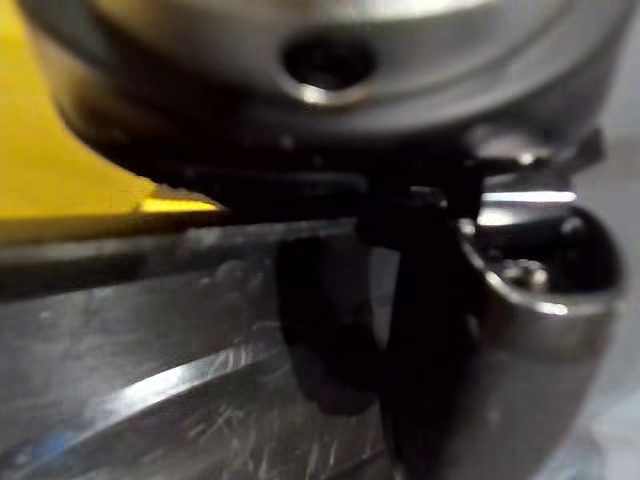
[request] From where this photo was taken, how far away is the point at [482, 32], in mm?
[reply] About 43 millimetres
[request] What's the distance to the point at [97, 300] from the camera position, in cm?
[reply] About 7.3 centimetres
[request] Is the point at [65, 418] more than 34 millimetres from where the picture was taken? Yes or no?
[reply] Yes
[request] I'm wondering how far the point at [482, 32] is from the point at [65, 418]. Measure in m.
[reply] About 0.118 metres
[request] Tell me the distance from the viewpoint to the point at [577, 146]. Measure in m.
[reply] About 0.062 metres
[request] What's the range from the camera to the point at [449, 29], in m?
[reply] About 0.042 metres
